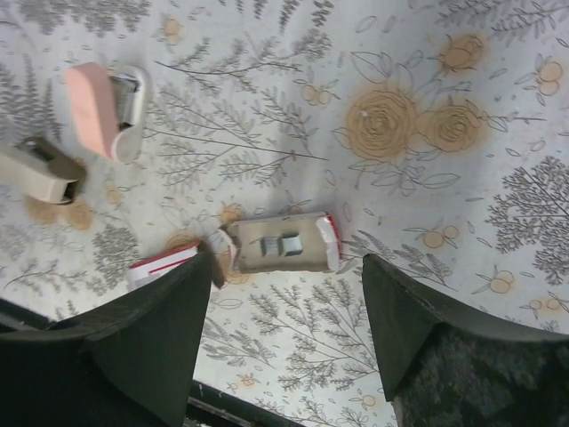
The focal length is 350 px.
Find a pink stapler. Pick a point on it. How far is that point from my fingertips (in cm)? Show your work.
Where the fingertips would meet: at (286, 261), depth: about 14.9 cm
Pink stapler: at (109, 106), depth: about 21.9 cm
Forward = object depth - fingertip depth = 21.9 - 14.9 = 7.0 cm
Right of the fingertips: about -11.2 cm
Down from the fingertips: about -8.9 cm
Straight-line distance = sqrt(forward^2 + right^2 + down^2) = sqrt(7.0^2 + (-11.2)^2 + (-8.9)^2) = 15.9 cm
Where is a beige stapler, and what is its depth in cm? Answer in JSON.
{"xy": [34, 166], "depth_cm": 25.2}
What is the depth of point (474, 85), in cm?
18.9
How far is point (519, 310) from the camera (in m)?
0.208
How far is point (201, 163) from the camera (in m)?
0.247
